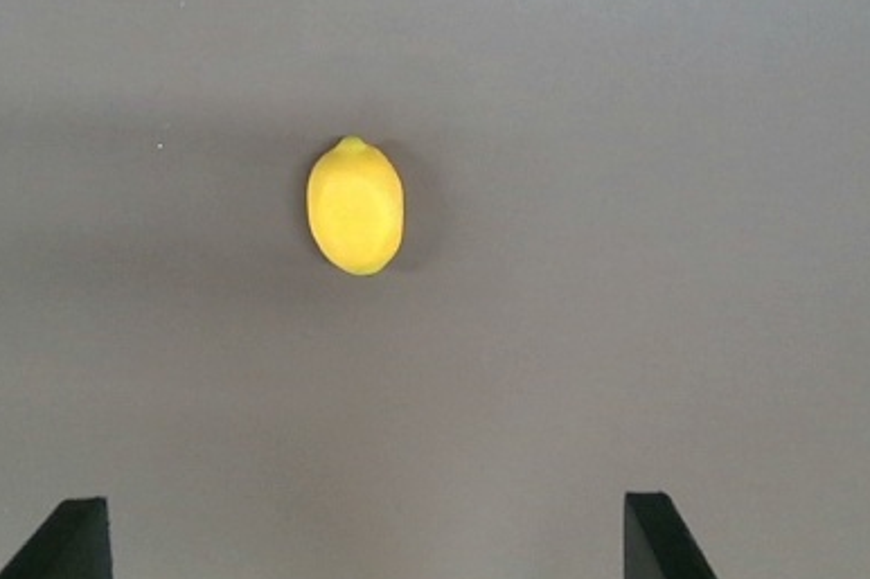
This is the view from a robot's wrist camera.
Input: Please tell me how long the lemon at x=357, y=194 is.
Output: 8.8 centimetres
